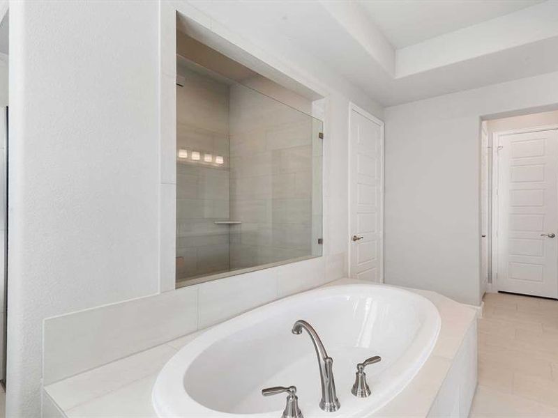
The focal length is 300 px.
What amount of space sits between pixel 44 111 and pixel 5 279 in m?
1.33

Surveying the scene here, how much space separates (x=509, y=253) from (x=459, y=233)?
1.48 m

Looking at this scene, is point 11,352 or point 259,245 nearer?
point 11,352

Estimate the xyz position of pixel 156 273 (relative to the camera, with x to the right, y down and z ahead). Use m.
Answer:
(-0.55, 0.29, 1.45)

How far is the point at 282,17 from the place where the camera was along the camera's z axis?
1927 mm

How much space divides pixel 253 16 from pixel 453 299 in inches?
125

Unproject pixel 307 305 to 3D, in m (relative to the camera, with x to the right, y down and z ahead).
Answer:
(0.19, 0.61, 1.90)

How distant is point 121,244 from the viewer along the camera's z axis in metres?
1.34

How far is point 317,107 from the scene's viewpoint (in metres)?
2.60

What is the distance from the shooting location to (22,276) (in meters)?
1.11

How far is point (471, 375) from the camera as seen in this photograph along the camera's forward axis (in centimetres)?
161

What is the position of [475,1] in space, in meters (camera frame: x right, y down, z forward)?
(1.43, -1.51, 2.06)

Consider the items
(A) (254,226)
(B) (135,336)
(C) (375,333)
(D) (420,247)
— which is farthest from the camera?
(D) (420,247)

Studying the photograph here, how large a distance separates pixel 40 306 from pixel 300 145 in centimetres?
190

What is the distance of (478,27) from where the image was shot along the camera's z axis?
7.52ft

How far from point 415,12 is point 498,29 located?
0.69 metres

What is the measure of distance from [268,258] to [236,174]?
65 cm

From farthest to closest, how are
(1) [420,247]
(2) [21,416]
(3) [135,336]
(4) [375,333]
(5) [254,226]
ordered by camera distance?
(1) [420,247], (5) [254,226], (4) [375,333], (3) [135,336], (2) [21,416]

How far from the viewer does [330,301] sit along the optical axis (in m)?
2.04

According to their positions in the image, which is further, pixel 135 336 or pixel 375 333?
pixel 375 333

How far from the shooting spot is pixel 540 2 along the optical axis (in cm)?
200

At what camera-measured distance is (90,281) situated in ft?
4.14
